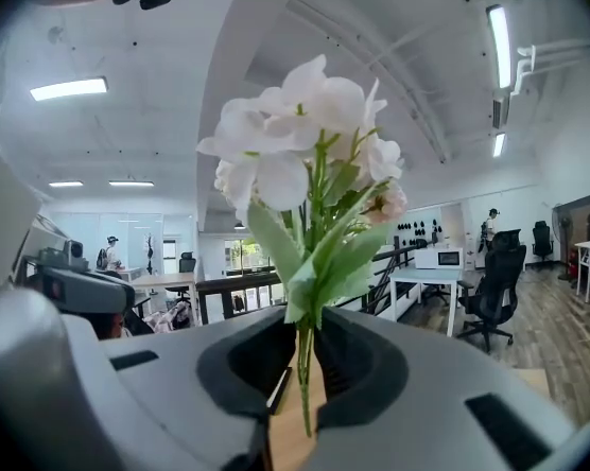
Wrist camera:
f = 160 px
The surface at (x=397, y=274) is at a depth of 1.76 m.
In camera coordinates, the surface at (x=413, y=122) has a depth of 2.41 m.
The distance from the surface at (x=210, y=241) to the surface at (x=169, y=302) is 4.72 m.
